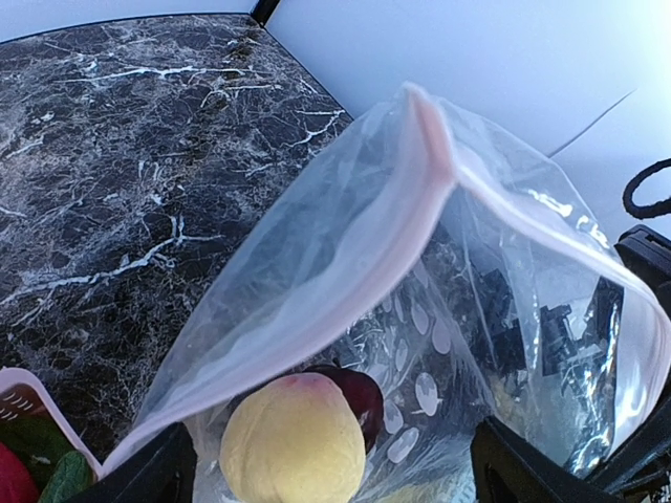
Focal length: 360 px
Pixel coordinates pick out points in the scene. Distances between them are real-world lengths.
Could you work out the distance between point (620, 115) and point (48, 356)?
74.5 cm
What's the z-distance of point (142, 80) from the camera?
37.9 cm
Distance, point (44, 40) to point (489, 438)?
58.1 cm
